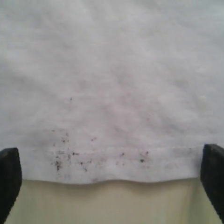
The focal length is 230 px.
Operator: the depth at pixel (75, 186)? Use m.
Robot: It's roughly 0.141m from the lens.
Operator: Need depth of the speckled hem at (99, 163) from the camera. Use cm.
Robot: 13.5cm.
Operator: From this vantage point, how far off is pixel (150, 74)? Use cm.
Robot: 12.1cm.
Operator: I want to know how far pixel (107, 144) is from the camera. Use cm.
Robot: Approximately 13.4cm.
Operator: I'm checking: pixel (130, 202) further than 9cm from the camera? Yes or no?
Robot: Yes
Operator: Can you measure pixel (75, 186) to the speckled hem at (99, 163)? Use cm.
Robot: It's about 2.2cm.
